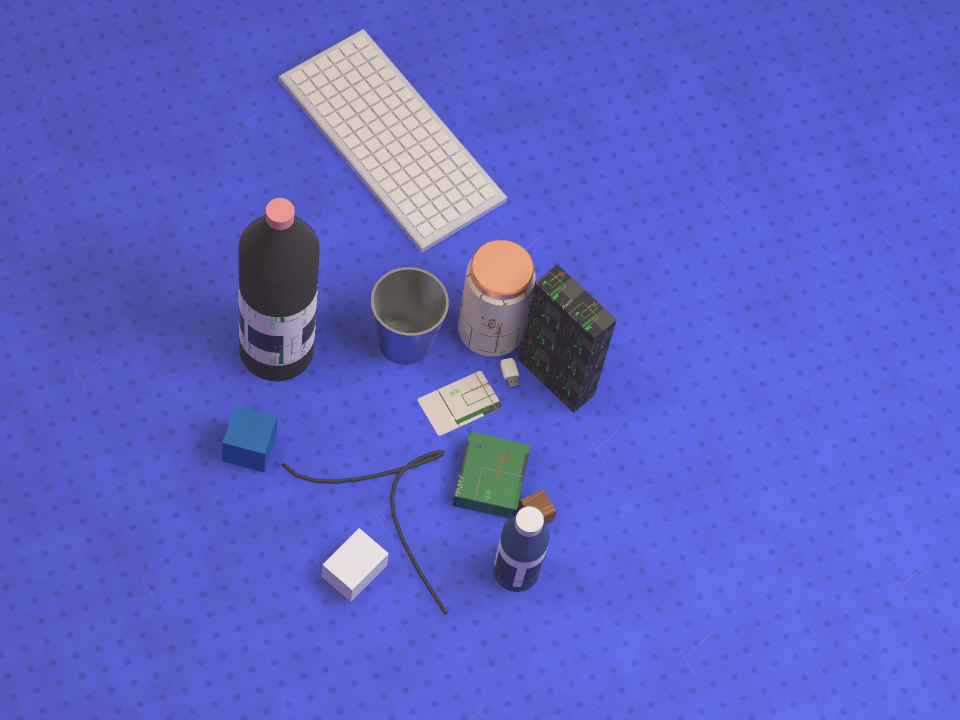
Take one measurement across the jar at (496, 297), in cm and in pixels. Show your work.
True size ≈ 7.6 cm
Opposite edges: (463, 291), (529, 304)
Size in pixels = √((529 - 463)² + (304 - 291)²) = 67 px
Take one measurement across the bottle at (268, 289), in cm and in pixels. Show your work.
True size ≈ 8.6 cm
Opposite edges: (239, 289), (317, 289)
Size in pixels = 317 - 239 = 78 px
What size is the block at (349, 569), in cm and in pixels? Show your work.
True size ≈ 6.7 cm
Opposite edges: (333, 586), (376, 543)
Size in pixels = √((376 - 333)² + (586 - 543)²) = 61 px
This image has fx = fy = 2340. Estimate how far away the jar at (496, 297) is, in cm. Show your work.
Distance = focal length × true size / size in pixels = 2340 × 7.6 / 67 = 265.4 cm
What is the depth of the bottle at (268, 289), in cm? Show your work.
Distance = focal length × true size / size in pixels = 2340 × 8.6 / 78 = 258.0 cm
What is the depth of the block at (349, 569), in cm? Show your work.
Distance = focal length × true size / size in pixels = 2340 × 6.7 / 61 = 257.0 cm
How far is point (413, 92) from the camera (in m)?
2.916
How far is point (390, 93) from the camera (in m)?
2.908
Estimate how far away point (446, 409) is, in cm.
272.9
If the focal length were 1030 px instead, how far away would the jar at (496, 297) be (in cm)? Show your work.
Distance = focal length × true size / size in pixels = 1030 × 7.6 / 67 = 116.8 cm
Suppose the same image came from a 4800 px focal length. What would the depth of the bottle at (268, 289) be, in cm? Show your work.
Distance = focal length × true size / size in pixels = 4800 × 8.6 / 78 = 529.2 cm
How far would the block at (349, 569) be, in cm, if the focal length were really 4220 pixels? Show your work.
Distance = focal length × true size / size in pixels = 4220 × 6.7 / 61 = 463.5 cm
